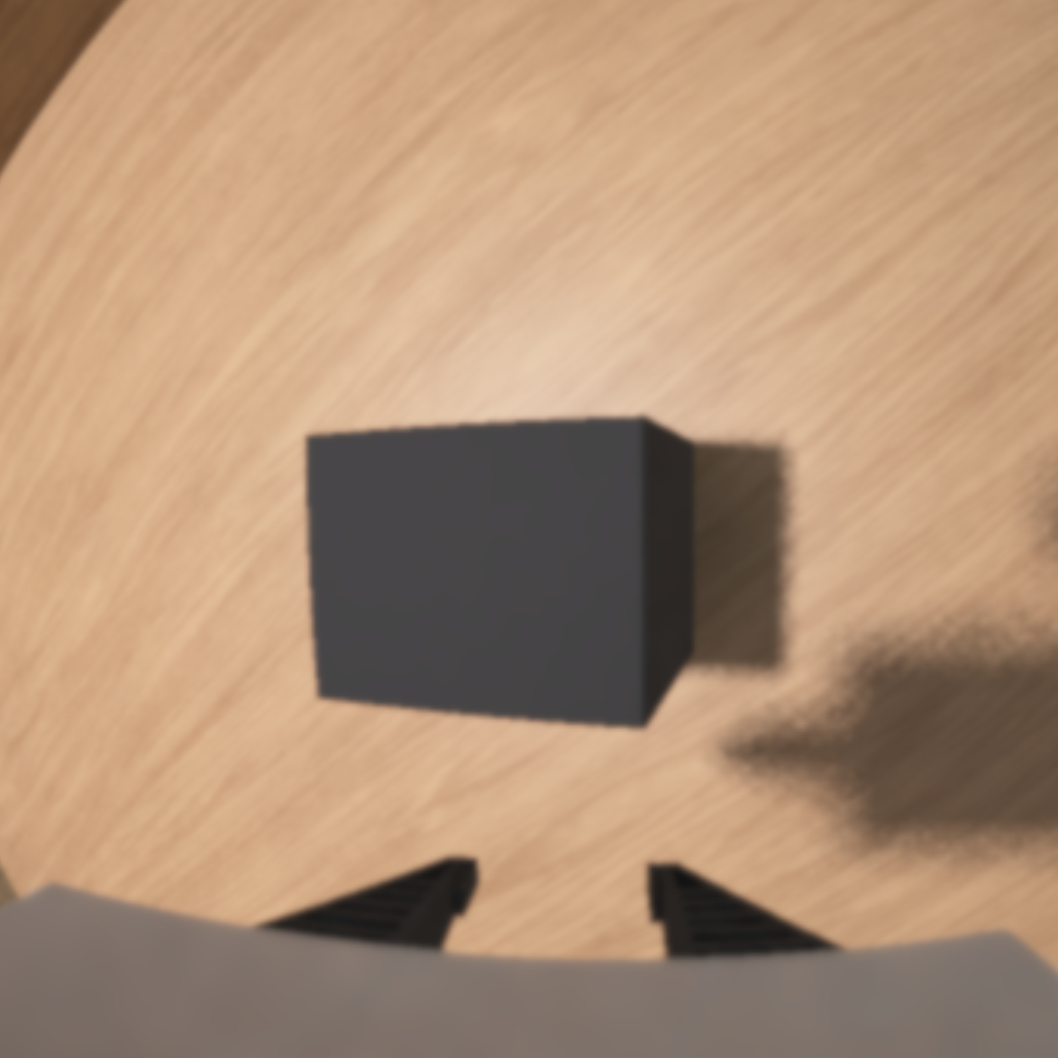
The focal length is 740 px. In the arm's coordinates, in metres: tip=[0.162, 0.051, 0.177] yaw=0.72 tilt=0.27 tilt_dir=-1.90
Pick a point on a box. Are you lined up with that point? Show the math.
Box: at (504, 569)
Spot straight below the gripper: (661, 715)
Error right in the image ≈ -0.024 m
Error up in the image ≈ 0.058 m
Image right, in the arm's axes = (cos(yaw), sin(yaw)) = (cos(0.72), sin(0.72)) = (0.752, 0.659)
Image up, in the arm's axes = (-sin(yaw), cos(yaw)) = (-0.659, 0.752)
Move = error right * image right + error up * image up = -0.024 * (0.752, 0.659) + 0.058 * (-0.659, 0.752) = (-0.056, 0.028) m
Goal = tip + move = (0.162, 0.051) + (-0.056, 0.028) = (0.106, 0.079) m
Length of the move = sqrt((-0.056)^2 + 0.028^2) = 0.063 m
Lined up (within 0.02 m)? 0.063 >= 0.02, so no
